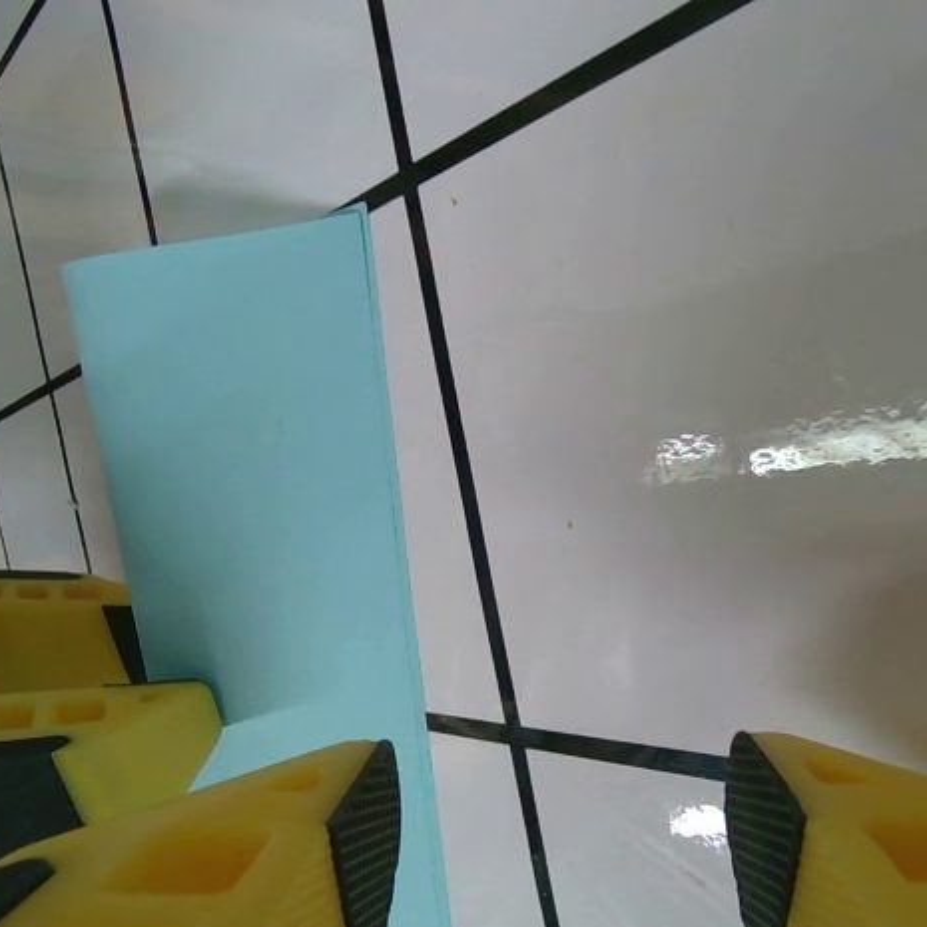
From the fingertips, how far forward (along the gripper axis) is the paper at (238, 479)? The forward offset of the paper at (238, 479) from the gripper's fingertips along the gripper's axis is 95 millimetres.
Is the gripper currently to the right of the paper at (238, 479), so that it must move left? yes
